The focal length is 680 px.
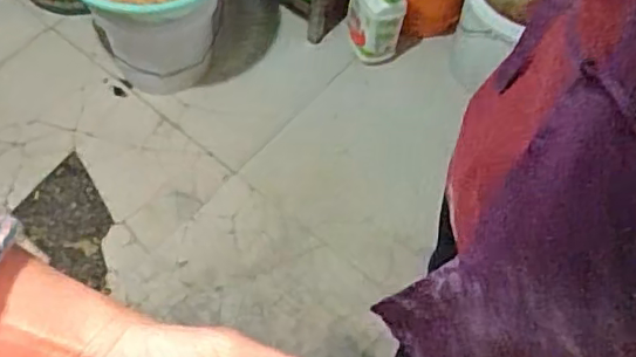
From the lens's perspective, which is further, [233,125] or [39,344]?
[233,125]

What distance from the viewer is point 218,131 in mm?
1470

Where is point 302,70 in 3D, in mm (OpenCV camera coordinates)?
(-34, -237, 1490)

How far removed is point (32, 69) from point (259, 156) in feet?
1.839

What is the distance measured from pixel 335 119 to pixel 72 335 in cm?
116.8

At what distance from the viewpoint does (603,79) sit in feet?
1.140

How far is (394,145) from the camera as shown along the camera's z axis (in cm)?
142.5

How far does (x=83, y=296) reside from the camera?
0.329m

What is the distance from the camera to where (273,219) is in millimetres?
1376

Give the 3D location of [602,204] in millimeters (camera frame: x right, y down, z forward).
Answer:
(161, 14, 394)

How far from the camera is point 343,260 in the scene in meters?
1.348

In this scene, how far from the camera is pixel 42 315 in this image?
0.317 meters

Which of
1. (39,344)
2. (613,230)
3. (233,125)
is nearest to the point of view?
(39,344)

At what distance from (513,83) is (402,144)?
938 millimetres

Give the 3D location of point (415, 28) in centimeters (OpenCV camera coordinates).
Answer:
(21.4, -33.1, 150.8)

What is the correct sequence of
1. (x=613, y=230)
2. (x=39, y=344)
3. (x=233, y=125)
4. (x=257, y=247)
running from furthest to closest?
(x=233, y=125) → (x=257, y=247) → (x=613, y=230) → (x=39, y=344)

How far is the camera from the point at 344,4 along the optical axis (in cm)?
152.9

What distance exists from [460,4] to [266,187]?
569 mm

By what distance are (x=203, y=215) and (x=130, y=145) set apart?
21.9 centimetres

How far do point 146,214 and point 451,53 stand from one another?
729 mm

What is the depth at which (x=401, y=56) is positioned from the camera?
1498 mm

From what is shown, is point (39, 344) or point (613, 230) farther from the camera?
point (613, 230)

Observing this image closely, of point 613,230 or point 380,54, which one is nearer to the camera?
point 613,230
